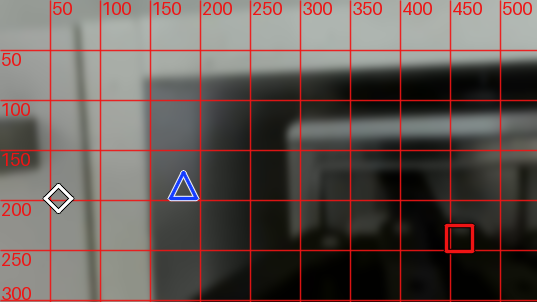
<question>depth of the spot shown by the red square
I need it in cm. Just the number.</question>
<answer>11.9</answer>
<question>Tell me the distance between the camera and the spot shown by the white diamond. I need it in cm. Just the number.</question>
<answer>16.8</answer>
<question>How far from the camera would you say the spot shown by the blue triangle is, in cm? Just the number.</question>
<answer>19.2</answer>
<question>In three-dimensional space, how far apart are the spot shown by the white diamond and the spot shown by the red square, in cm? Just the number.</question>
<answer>12.2</answer>
